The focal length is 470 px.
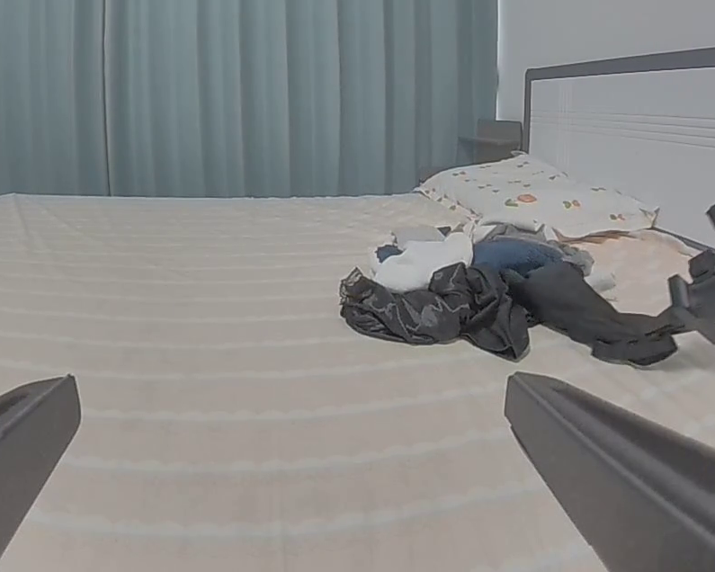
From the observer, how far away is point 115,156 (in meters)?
1.737

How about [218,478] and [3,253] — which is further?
[3,253]

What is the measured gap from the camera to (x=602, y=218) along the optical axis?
3.590 ft

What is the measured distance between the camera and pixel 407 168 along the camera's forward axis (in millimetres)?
1977

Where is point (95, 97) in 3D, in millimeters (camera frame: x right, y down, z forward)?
(-1080, -738, 1619)

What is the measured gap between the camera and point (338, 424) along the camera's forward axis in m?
0.502

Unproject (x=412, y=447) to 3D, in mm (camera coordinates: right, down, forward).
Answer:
(55, 161, 473)

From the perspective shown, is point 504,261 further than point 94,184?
No

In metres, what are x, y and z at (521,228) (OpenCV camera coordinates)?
(0.310, -0.098, 0.873)

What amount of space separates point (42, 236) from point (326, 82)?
1247 millimetres

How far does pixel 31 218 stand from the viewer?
1.135 meters

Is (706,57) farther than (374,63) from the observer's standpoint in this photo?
No

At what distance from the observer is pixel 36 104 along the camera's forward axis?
5.203 ft

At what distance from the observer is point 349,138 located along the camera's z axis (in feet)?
6.146

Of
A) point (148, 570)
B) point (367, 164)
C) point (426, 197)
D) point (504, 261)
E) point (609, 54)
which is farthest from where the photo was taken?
point (367, 164)

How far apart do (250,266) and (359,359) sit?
38.8 cm

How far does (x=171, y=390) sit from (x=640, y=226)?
110.6 centimetres

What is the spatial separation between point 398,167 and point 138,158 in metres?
1.115

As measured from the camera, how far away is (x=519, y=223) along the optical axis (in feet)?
2.883

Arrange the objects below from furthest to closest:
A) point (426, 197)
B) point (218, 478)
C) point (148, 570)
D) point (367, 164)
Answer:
point (367, 164), point (426, 197), point (218, 478), point (148, 570)

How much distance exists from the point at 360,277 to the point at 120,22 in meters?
1.622

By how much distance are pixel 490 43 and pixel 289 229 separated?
1.345 meters

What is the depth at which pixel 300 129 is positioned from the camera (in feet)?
5.983
